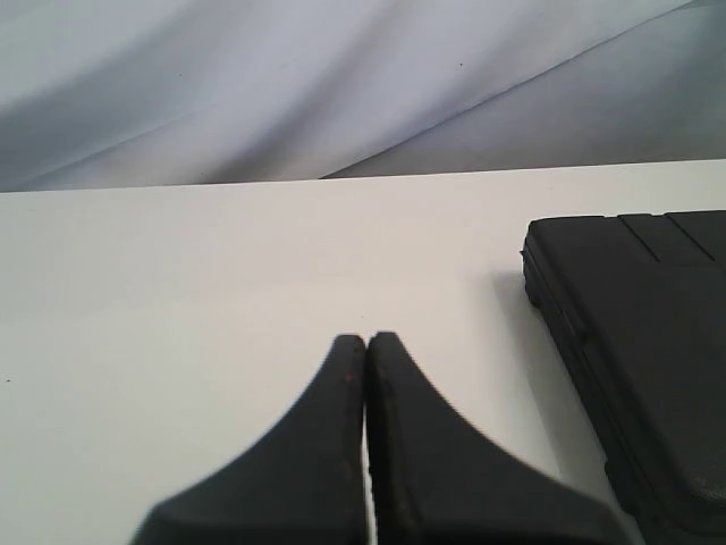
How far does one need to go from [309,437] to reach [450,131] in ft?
2.959

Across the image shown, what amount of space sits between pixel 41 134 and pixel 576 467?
913 mm

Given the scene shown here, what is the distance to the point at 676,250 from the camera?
15.94 inches

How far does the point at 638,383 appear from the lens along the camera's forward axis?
296 mm

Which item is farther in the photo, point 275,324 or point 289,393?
point 275,324

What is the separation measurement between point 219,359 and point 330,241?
7.17 inches

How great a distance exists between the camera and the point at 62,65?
855 millimetres

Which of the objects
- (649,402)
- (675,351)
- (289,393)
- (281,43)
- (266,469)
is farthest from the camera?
(281,43)

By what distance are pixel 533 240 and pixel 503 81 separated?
53.1 centimetres

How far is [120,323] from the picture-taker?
1.518 ft

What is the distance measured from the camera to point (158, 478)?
1.093ft

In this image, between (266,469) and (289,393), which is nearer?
(266,469)

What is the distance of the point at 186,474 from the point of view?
1.097 feet

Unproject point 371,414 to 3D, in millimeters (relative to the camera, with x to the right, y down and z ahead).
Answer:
(2, 30, 100)

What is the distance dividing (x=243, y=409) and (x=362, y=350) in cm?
29.3

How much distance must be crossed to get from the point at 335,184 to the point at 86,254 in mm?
280

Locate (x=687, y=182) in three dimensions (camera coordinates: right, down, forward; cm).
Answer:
(36.6, -7.3, 63.1)

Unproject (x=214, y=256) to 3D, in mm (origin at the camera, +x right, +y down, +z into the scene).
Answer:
(-143, 8, 547)

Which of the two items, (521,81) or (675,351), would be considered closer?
(675,351)

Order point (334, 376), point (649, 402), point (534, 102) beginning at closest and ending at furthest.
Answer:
point (334, 376) → point (649, 402) → point (534, 102)

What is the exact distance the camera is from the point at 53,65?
854 mm

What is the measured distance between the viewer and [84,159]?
0.932m

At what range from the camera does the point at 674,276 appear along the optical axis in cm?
37.7
